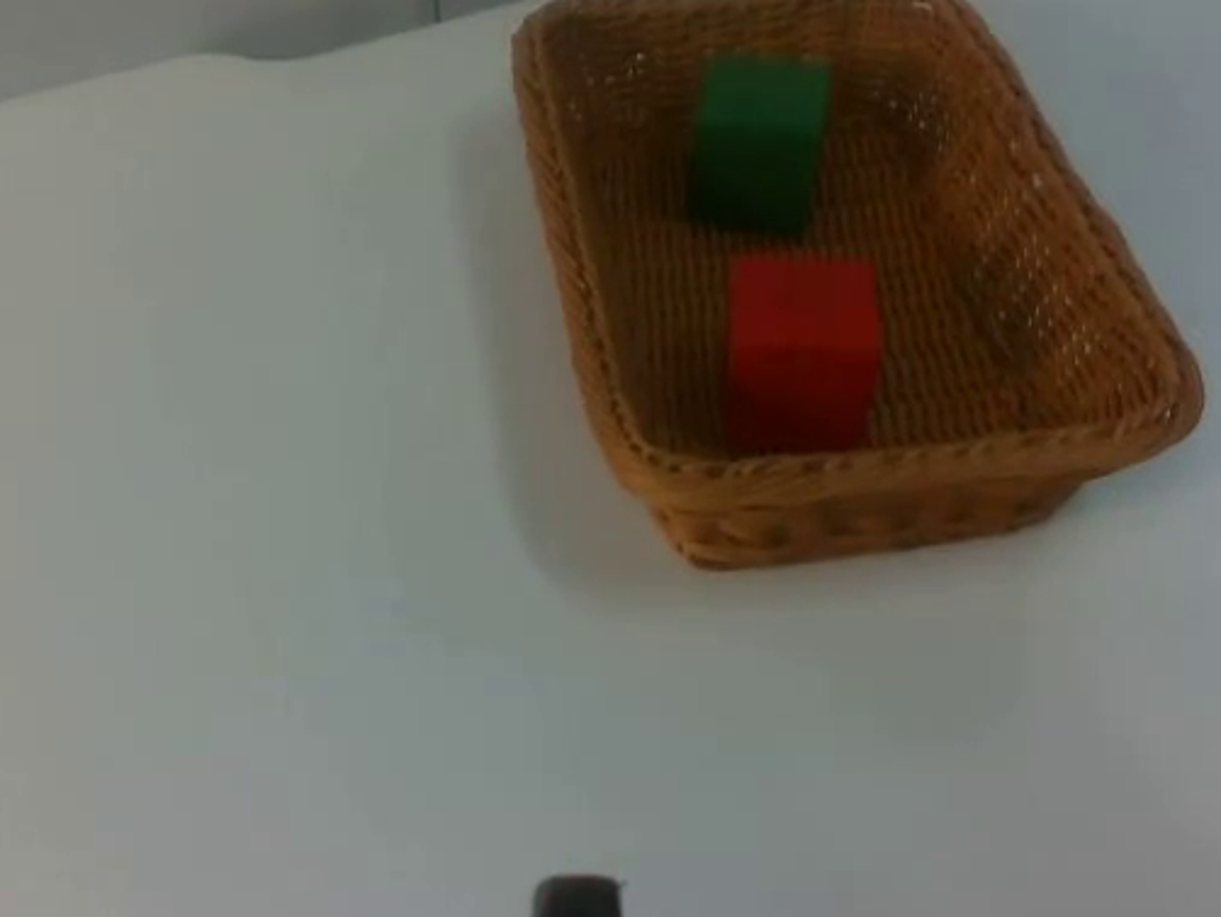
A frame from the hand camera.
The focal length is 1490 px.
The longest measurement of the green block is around 7 centimetres.
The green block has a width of 5 centimetres.
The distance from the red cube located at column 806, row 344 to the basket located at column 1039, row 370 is 10 centimetres.
